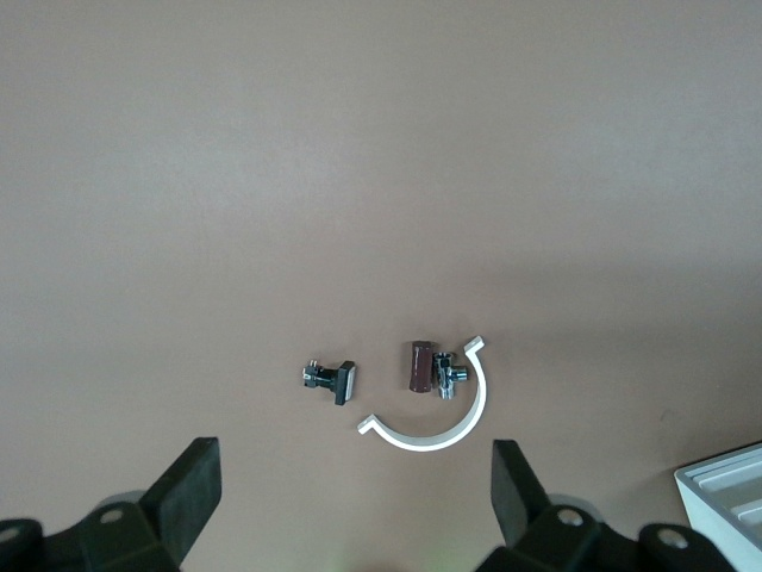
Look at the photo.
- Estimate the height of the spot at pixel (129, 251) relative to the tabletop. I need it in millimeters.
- Approx. 0 mm.
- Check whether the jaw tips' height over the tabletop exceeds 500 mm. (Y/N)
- N.
